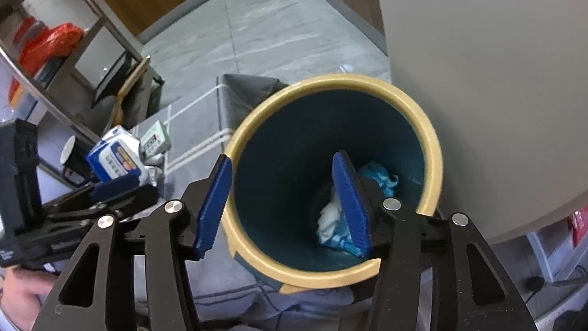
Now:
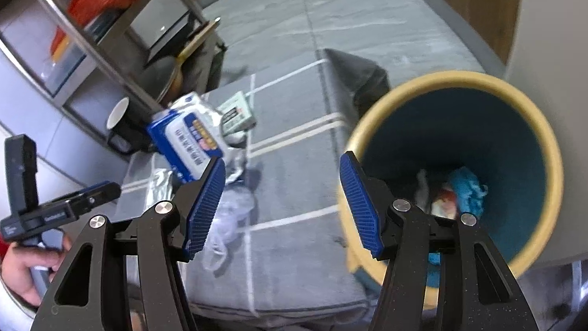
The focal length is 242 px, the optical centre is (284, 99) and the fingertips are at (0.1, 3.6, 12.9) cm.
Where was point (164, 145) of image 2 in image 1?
[99, 169]
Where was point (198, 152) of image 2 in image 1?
[123, 172]
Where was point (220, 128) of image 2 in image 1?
[140, 152]
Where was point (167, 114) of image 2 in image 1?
[99, 144]
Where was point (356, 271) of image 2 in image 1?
[236, 257]
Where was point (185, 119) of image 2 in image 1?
[112, 147]
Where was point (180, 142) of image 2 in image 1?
[110, 166]
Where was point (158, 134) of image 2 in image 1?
[94, 161]
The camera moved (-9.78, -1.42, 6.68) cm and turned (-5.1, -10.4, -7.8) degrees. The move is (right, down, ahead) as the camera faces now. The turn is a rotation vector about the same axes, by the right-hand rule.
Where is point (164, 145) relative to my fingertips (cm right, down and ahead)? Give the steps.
Same point in image 1: (99, 169)
Lens distortion: too large to triangulate
Depth by eye: about 30.2 cm
Right of the camera: about -16.5 cm
Down from the camera: about 6.4 cm
From the fingertips = (right, down, depth) - fingertips = (-16.5, 6.4, 30.2) - (0.1, 3.6, 12.9) = (-16.6, 2.8, 17.3) cm
Is that point where the fingertips would close? no
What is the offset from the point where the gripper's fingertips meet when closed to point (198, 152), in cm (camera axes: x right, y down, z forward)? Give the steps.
Same point in image 1: (123, 172)
Lens distortion: too large to triangulate
Depth by eye: about 30.3 cm
Right of the camera: about -11.5 cm
Down from the camera: about 7.1 cm
From the fingertips = (right, down, depth) - fingertips = (-11.5, 7.1, 30.3) - (0.1, 3.6, 12.9) = (-11.6, 3.5, 17.4) cm
Is that point where the fingertips would close? no
